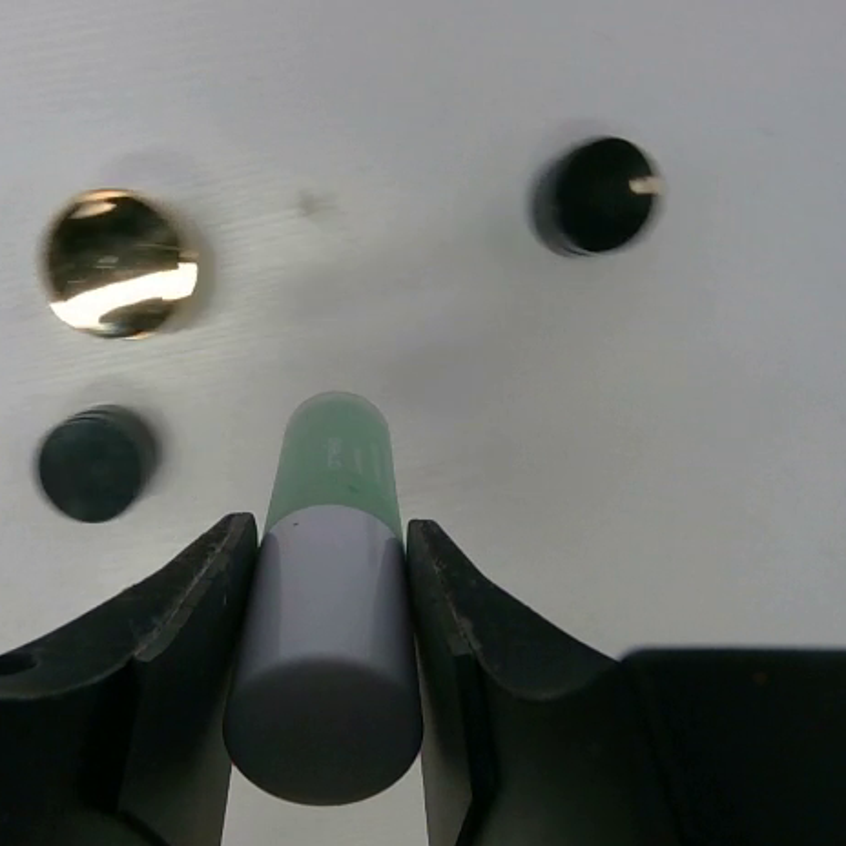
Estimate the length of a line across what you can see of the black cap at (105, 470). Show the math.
Actual size: about 4.1 cm
Opposite edges: (60, 425), (134, 498)
Size in the image = sqrt((134 - 60)^2 + (498 - 425)^2) = 104 px
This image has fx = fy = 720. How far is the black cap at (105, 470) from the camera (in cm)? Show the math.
Depth = focal length * actual size / size in the image = 720 * 4.1 / 104 = 28.4 cm
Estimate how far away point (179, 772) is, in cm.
8.5
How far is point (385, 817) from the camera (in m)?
0.370
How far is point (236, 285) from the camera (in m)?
0.308
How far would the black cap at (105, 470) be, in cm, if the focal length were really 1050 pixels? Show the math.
Depth = focal length * actual size / size in the image = 1050 * 4.1 / 104 = 41.4 cm
